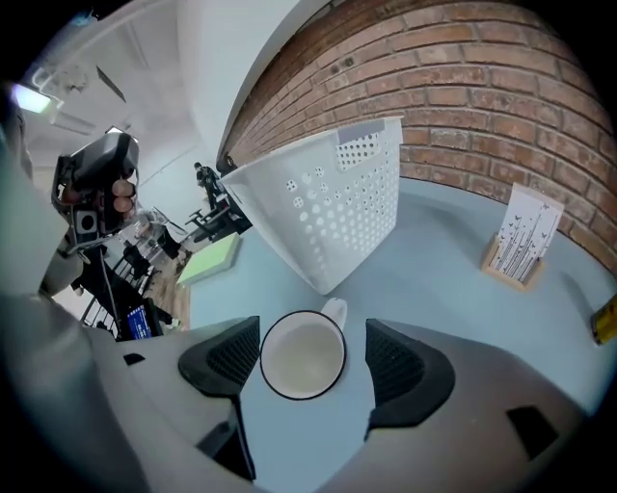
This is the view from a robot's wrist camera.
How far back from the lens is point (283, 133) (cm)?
77.7
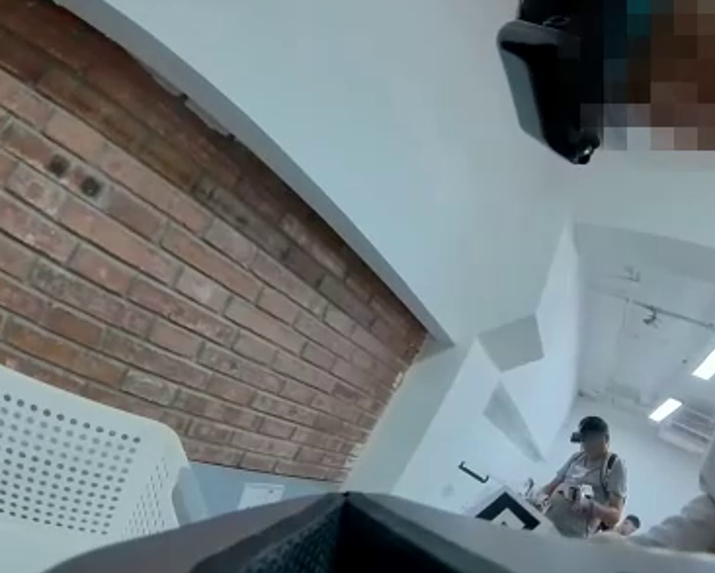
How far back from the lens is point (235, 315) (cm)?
61.0
